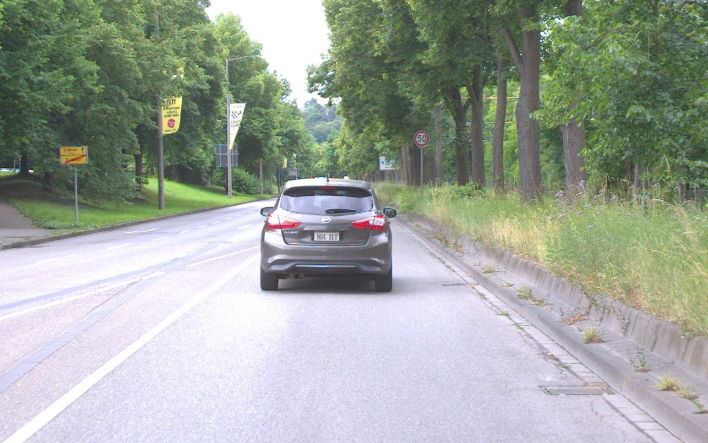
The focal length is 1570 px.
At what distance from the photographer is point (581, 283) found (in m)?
16.8

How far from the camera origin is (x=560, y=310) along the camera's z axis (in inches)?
665

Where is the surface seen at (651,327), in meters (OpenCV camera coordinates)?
(2.44, 0.86, 12.88)

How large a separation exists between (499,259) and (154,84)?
144 ft

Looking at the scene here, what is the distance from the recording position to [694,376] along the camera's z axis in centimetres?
1092

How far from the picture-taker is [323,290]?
21464 millimetres

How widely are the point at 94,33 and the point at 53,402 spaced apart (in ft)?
160

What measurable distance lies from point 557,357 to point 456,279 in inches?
428

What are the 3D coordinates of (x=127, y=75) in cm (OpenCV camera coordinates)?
(-982, -630, 6820)

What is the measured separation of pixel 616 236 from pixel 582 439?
23.9 feet

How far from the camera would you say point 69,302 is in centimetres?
1890

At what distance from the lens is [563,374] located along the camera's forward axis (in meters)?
12.5

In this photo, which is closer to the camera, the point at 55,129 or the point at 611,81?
the point at 611,81

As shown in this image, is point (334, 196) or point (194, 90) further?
point (194, 90)

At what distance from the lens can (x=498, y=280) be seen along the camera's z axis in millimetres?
22270

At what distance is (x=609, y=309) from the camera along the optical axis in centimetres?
1459

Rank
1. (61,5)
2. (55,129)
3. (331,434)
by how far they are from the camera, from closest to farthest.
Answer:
(331,434) < (61,5) < (55,129)

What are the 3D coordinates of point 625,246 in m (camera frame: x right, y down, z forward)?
(2.84, 0.26, 16.40)

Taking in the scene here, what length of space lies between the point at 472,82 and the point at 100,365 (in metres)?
40.3

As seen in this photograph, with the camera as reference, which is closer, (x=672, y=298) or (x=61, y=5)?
(x=672, y=298)

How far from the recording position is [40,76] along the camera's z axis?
52.4 meters

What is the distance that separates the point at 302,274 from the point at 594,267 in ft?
15.8

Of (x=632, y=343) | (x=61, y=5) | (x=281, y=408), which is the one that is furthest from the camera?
(x=61, y=5)
